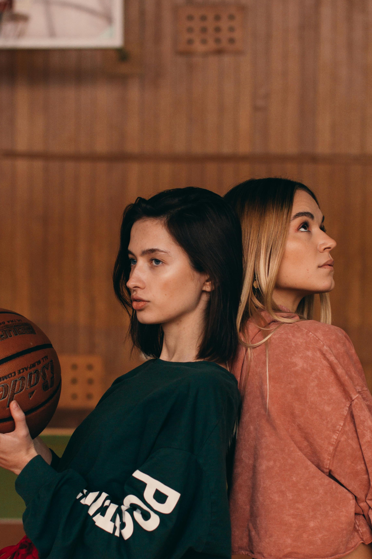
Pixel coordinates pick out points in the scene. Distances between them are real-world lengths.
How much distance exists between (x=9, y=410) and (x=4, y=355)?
0.40 feet

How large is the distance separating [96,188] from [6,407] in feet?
18.4

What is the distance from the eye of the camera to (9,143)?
6.96 metres

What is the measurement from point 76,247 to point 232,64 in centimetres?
222

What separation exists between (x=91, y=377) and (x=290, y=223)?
18.4ft

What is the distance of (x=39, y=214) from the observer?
6.95 meters

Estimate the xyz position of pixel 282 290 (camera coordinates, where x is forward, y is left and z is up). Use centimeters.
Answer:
(154, -20, -2)

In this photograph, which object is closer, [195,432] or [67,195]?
[195,432]

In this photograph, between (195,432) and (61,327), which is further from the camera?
(61,327)

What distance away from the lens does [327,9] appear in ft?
22.5

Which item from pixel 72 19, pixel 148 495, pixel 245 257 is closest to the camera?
pixel 148 495

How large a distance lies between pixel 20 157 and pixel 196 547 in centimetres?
615

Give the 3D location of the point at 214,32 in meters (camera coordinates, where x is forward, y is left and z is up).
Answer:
(6.85, -0.26, 2.25)

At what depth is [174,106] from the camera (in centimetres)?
689

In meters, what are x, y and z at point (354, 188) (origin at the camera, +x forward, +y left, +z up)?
(6.85, -1.56, 0.84)

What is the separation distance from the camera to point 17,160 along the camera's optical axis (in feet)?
22.8

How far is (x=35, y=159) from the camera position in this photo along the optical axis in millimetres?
6944

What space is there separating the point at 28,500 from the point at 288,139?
5994 millimetres

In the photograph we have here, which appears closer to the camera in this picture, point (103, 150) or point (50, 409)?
point (50, 409)

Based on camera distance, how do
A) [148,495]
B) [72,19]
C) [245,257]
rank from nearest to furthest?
[148,495]
[245,257]
[72,19]

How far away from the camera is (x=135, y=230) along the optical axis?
1.47 m

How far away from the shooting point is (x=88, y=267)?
22.7 ft

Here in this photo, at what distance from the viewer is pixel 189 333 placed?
1446mm
